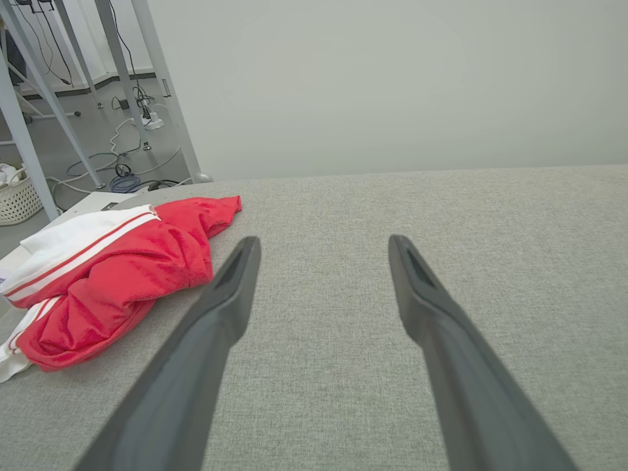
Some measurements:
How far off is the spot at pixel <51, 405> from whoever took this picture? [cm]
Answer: About 22.6 cm
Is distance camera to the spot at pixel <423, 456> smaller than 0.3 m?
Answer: Yes
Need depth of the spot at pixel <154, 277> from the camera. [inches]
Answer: About 9.7 in
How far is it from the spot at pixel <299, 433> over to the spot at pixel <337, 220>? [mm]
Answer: About 213 mm
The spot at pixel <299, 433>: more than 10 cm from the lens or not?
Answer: Yes
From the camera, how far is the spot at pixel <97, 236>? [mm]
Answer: About 282 mm
